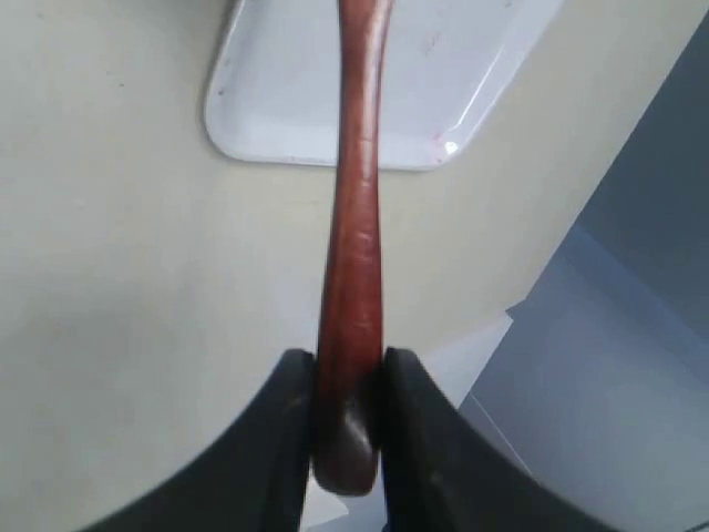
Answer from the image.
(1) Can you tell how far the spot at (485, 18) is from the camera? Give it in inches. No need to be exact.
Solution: The depth is 12 inches.
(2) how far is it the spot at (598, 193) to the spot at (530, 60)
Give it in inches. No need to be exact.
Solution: ~25 inches
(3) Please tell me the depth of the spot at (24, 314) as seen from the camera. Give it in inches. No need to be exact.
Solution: I'd say 11 inches.
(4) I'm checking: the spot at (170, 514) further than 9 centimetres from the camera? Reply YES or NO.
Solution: NO
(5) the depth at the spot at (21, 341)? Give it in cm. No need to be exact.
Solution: Roughly 28 centimetres.
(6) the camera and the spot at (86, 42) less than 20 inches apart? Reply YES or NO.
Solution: YES
